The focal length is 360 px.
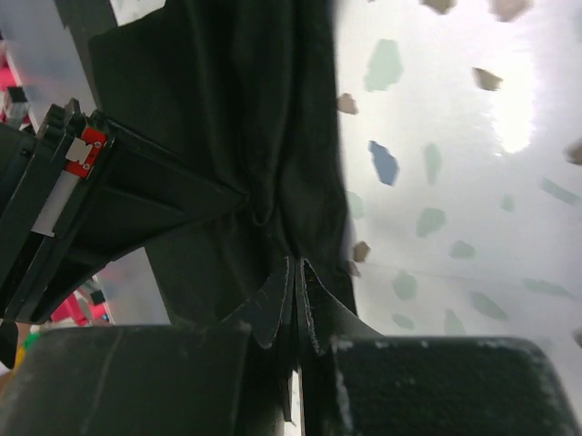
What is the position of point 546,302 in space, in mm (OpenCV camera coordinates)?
(84, 27, 119)

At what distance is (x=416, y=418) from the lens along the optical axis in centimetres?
2.9

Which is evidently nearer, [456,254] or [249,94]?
[456,254]

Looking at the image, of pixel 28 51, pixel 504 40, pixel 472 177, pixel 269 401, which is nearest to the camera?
pixel 269 401

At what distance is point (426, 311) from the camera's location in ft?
0.52

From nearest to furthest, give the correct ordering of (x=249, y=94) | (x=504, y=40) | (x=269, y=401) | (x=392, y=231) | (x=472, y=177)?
(x=269, y=401) < (x=504, y=40) < (x=472, y=177) < (x=392, y=231) < (x=249, y=94)

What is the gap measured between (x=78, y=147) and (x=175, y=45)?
0.10m

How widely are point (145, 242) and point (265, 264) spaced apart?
0.241 ft

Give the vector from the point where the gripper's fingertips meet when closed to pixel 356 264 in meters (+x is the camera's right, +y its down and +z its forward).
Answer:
(0.031, 0.003, 0.031)

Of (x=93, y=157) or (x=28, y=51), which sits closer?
(x=93, y=157)

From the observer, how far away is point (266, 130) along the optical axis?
0.18m

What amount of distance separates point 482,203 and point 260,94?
0.379 ft

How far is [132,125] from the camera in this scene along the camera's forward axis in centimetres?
25.2

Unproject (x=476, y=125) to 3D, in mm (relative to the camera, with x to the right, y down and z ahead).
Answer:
(59, -32, 117)

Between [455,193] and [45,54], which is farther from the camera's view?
[45,54]

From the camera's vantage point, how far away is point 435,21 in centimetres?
11.6

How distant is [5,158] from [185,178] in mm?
75

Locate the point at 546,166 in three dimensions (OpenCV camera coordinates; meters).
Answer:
(0.075, -0.017, 0.107)

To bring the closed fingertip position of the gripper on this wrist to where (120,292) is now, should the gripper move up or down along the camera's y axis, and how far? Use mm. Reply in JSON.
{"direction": "down", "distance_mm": 103}

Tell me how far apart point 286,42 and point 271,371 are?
146 millimetres

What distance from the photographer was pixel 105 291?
72.9 cm

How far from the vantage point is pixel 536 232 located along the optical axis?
115 mm

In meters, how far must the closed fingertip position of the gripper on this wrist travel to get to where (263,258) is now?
0.08

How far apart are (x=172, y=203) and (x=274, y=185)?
55mm

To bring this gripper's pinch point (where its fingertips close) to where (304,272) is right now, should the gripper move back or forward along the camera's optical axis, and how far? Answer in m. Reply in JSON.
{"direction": "back", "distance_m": 0.019}

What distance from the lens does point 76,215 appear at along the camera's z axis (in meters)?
0.15

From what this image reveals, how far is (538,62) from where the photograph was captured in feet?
0.33
